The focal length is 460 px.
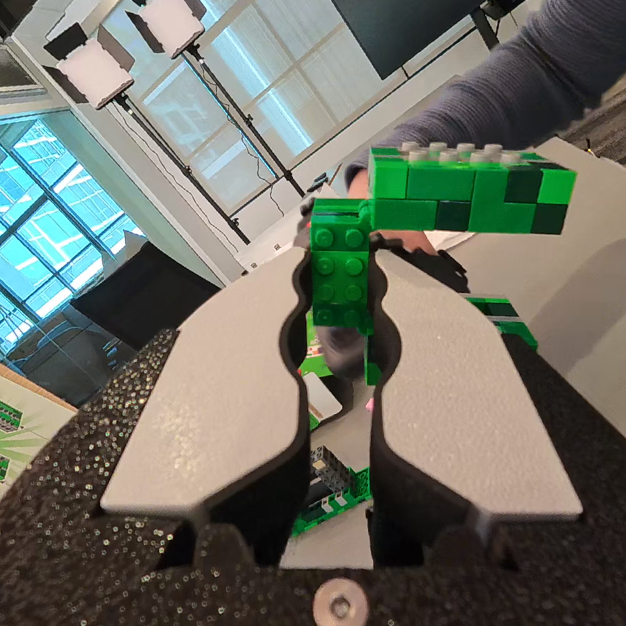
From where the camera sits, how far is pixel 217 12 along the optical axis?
3920 millimetres

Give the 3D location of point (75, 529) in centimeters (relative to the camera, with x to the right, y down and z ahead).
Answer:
(-3.0, 2.8, 6.4)

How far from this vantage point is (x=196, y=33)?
6.531ft

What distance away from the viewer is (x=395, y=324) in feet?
0.315

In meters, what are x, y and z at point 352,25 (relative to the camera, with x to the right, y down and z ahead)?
(0.245, -1.712, 2.615)

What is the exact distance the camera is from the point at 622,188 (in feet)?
1.802

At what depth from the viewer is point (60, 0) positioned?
3.768m

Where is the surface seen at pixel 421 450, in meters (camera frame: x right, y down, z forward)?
(0.017, 0.021, 0.072)

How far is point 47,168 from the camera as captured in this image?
4.955 metres

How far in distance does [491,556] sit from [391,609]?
0.021 m

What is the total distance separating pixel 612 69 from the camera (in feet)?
1.254

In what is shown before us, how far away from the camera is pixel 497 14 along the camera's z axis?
95.56 inches

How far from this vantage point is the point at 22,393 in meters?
0.491
